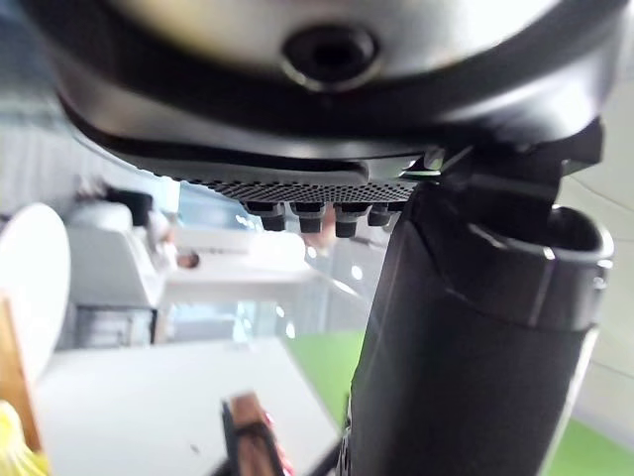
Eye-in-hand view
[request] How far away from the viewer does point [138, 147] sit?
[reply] About 2.3 in.
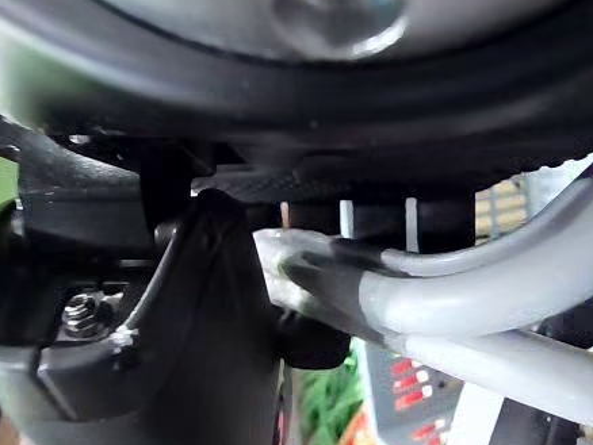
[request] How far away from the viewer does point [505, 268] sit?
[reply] About 2.4 in.
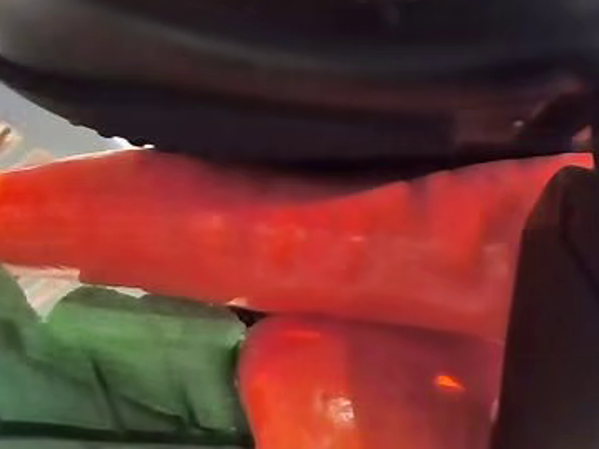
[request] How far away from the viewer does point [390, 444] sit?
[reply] About 3.0 in.
